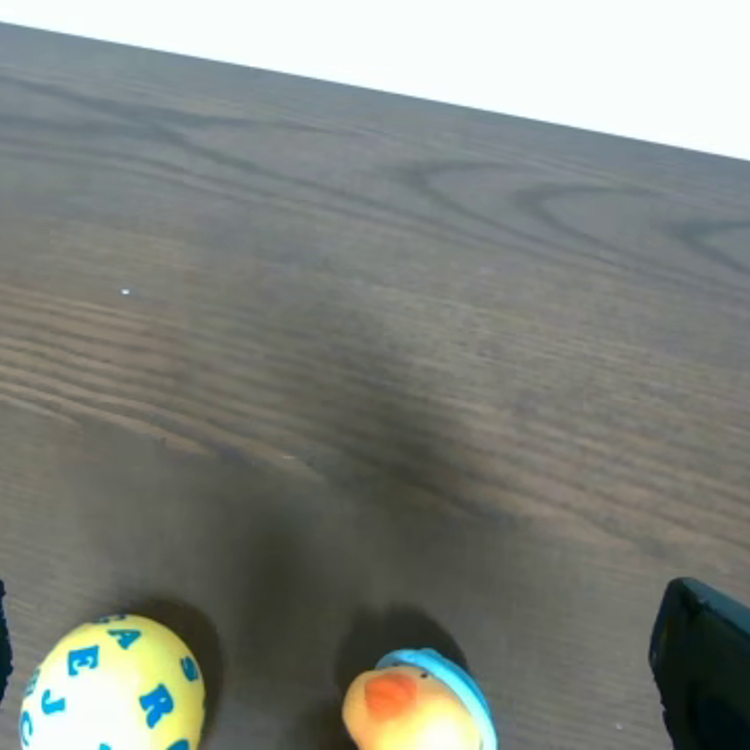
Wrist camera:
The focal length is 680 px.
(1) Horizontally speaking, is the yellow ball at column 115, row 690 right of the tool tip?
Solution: No
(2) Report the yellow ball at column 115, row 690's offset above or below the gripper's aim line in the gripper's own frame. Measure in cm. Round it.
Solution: Down: 13 cm.
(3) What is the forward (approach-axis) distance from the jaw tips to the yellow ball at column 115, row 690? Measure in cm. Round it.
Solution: Approximately 9 cm.
